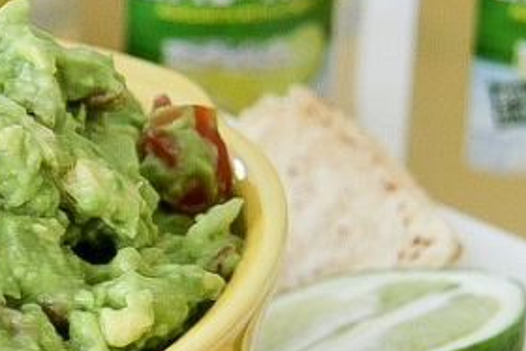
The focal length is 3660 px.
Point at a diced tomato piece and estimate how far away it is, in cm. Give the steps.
Location: (185, 154)
Edge pixels: (162, 96), (205, 209)
Size in the image = √((205 - 162)² + (209 - 96)²) = 121 px
True size ≈ 1.9 cm
Depth = focal length · true size / size in the image = 3660 · 1.9 / 121 = 57.5 cm
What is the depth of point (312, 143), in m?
0.687
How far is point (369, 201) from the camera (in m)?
0.675
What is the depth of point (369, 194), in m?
0.676
